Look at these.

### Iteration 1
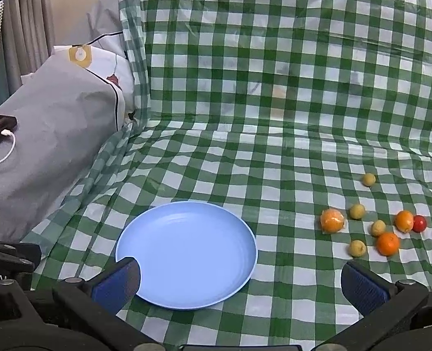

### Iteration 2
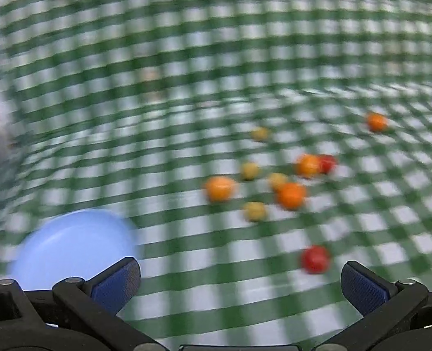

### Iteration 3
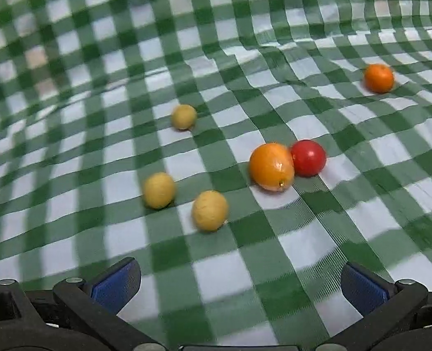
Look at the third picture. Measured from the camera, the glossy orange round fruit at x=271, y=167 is 22.9 centimeters away.
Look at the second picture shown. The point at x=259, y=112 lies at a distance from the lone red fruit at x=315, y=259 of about 36.9 centimeters.
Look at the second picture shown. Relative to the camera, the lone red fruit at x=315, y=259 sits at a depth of 32.3 centimeters.
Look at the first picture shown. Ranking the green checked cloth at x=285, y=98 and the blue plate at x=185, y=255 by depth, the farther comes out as the green checked cloth.
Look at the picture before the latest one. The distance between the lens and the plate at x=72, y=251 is 38.9 centimeters.
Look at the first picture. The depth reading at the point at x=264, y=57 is 67.6 centimeters.
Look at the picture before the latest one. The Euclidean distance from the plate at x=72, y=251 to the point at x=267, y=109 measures 45.0 centimeters.
